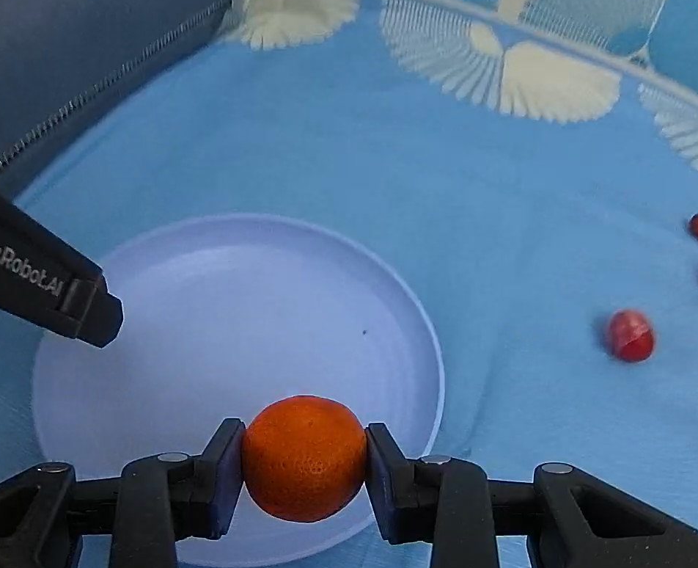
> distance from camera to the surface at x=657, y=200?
410 mm.
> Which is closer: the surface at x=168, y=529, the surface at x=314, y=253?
The surface at x=168, y=529.
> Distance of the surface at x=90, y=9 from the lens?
359 mm.
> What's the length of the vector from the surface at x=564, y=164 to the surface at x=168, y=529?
435 mm.
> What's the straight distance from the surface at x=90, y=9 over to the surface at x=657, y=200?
488 mm.
